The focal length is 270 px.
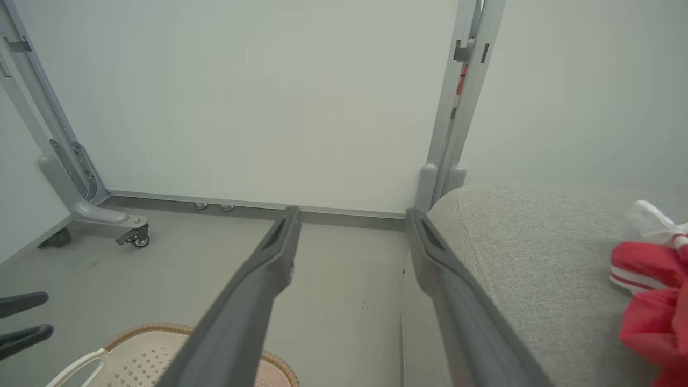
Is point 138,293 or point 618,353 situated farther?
point 138,293

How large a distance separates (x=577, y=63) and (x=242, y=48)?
0.657m

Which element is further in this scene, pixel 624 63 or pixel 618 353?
pixel 624 63

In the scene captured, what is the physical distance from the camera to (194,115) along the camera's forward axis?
62.0 centimetres

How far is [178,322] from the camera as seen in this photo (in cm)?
51.9

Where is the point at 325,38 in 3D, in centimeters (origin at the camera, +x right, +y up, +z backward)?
(-3.5, 30.1, -51.0)

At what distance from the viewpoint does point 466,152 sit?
60.2 cm

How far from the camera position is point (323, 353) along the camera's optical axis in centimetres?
47.6

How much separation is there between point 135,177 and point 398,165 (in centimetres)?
73.6

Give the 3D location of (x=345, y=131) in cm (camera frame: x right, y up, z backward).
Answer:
(0.4, 14.1, -60.7)

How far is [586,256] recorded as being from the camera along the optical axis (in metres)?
0.224

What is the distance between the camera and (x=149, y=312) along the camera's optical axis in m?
0.533

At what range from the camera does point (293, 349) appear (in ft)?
1.581

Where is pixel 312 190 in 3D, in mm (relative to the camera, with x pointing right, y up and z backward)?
(-83, 6, -704)

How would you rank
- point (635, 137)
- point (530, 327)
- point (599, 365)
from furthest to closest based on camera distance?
point (635, 137)
point (530, 327)
point (599, 365)

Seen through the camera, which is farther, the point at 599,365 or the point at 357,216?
the point at 357,216

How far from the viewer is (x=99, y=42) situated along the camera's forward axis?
1.786 ft

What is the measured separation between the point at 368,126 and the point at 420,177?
0.178 metres

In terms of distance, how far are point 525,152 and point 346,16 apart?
0.480m

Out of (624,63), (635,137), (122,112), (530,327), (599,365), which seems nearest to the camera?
(599,365)

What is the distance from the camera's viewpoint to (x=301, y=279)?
0.616 m

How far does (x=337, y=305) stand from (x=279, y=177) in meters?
0.346

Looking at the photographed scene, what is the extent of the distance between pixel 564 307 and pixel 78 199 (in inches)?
38.08
